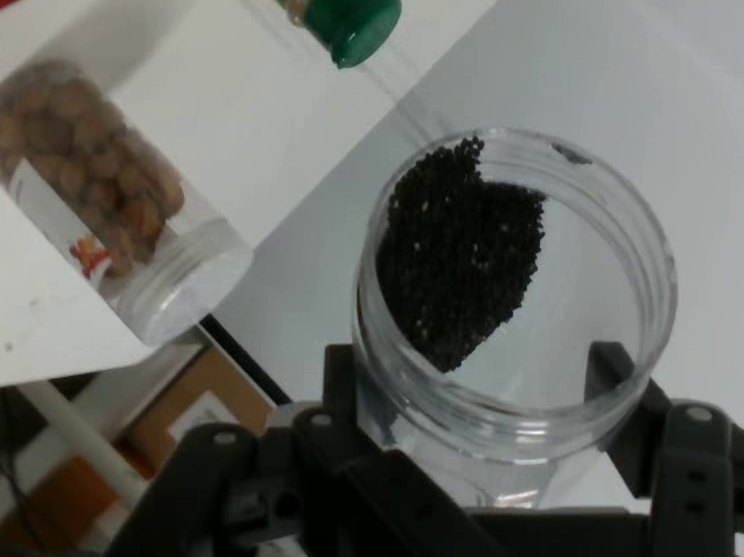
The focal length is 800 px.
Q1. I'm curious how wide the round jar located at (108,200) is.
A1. about 6.0 centimetres

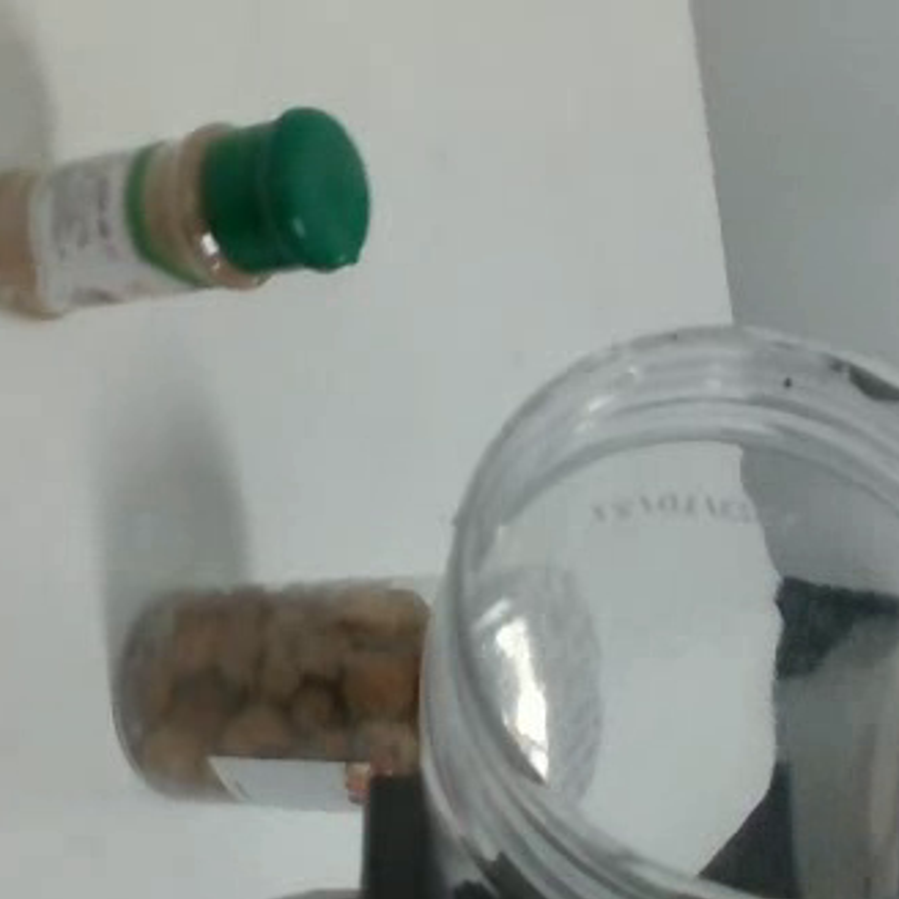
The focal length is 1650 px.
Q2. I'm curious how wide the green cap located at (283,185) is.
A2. about 3.8 centimetres

